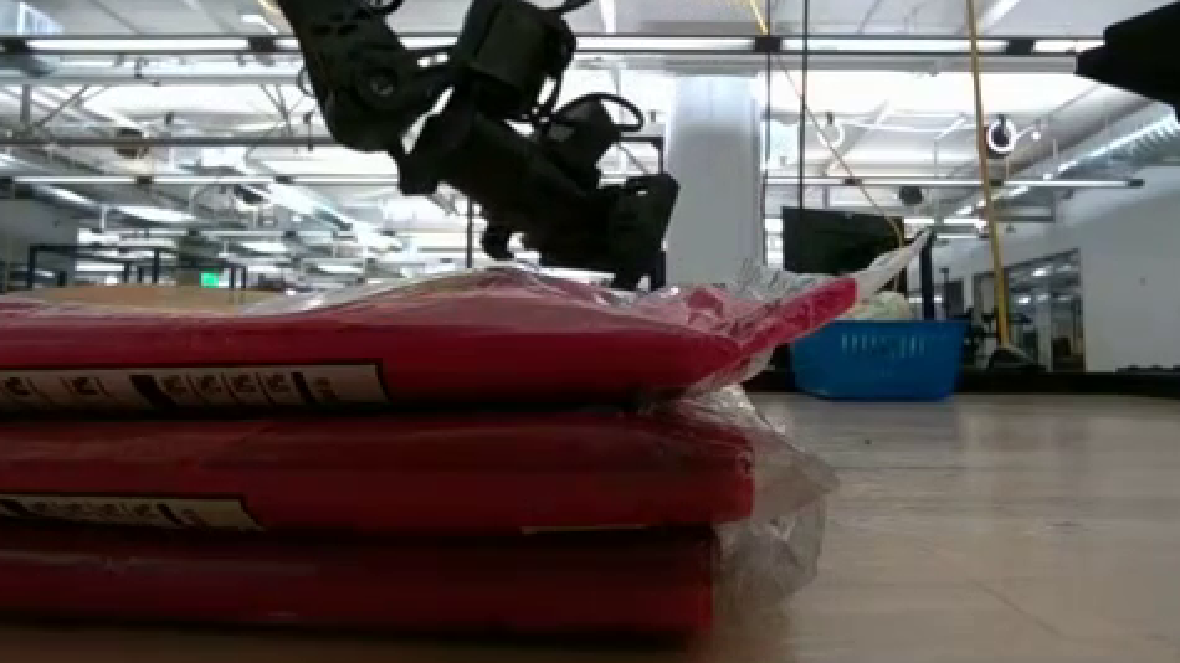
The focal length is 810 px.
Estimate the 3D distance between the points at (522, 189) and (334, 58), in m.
0.139
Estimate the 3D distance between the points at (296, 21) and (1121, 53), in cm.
46.2
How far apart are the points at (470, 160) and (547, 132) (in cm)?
10.5
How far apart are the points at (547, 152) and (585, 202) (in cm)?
4.5
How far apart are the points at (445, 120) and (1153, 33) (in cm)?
38.2
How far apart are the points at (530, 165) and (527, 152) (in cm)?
0.8
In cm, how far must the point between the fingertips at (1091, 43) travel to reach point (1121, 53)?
2.9
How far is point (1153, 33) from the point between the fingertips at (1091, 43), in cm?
3.2
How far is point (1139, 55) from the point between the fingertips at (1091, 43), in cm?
3.6
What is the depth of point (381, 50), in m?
0.482
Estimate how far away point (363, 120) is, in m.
0.482
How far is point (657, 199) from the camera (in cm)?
53.1
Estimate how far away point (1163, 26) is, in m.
0.364
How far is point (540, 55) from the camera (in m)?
0.539
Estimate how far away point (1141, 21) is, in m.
0.368
